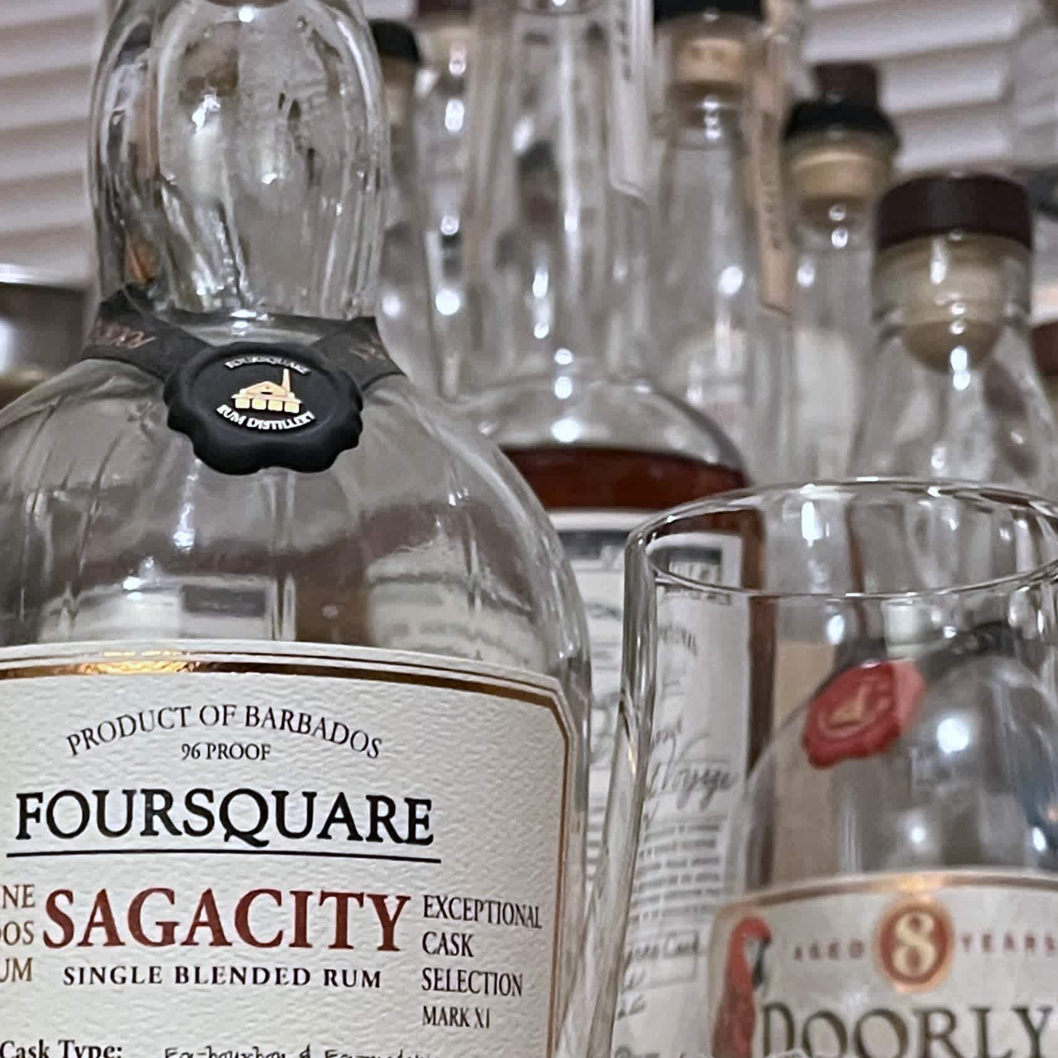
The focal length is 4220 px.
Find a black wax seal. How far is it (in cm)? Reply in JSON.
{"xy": [263, 408], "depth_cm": 57.8}
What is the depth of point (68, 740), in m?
0.56
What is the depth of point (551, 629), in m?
0.59
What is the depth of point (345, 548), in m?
0.58
